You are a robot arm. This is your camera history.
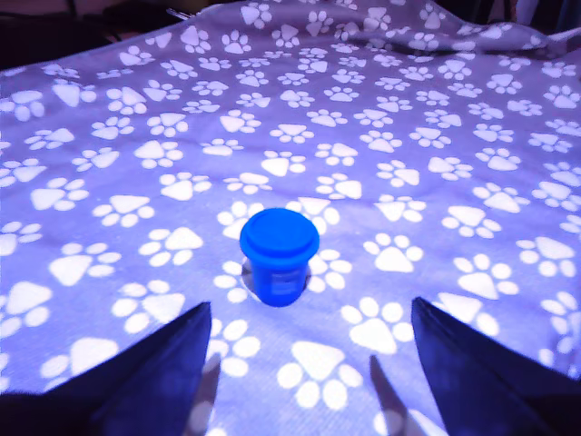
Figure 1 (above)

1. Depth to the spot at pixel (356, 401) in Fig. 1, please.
Approx. 16.7 cm
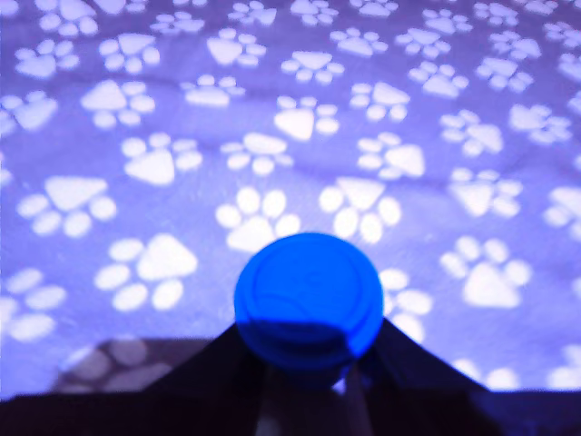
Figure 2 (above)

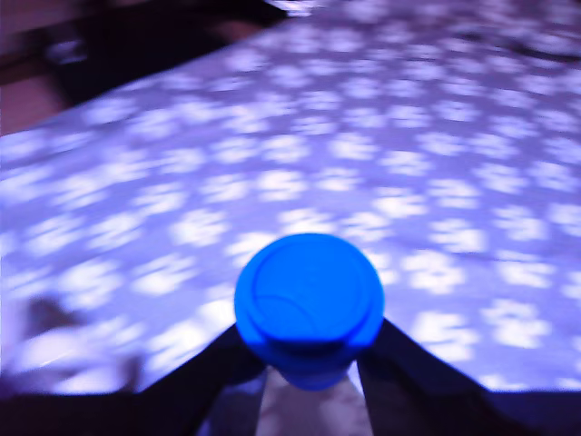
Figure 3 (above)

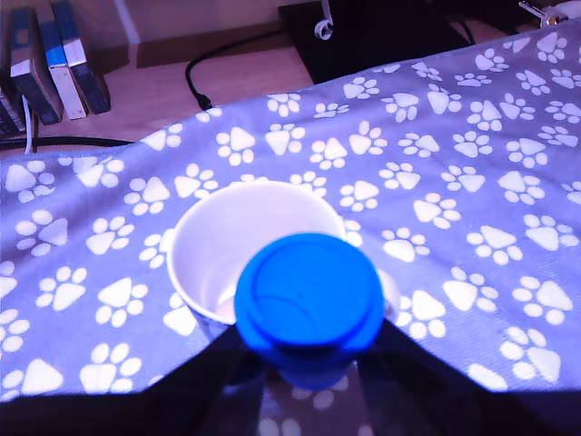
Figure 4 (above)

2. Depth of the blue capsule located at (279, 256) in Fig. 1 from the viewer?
Approx. 17.6 cm
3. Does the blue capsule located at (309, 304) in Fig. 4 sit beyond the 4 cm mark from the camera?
Yes
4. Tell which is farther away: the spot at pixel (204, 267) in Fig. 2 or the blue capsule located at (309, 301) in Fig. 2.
The spot at pixel (204, 267) in Fig. 2
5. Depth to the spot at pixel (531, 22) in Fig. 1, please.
Approx. 170.4 cm
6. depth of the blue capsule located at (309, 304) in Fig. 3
Approx. 8.9 cm
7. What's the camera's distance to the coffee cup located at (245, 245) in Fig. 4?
Approx. 23.2 cm
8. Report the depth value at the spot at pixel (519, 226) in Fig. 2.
Approx. 17.1 cm
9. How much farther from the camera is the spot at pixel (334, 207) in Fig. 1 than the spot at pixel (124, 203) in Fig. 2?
9.6 cm
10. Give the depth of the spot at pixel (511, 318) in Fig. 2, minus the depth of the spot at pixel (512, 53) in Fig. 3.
-29.5 cm
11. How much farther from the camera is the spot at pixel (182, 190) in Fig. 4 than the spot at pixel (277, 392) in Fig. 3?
10.4 cm
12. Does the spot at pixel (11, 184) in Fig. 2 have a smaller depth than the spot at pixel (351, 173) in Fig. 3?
Yes
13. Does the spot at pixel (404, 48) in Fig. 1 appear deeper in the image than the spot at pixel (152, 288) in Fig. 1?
Yes
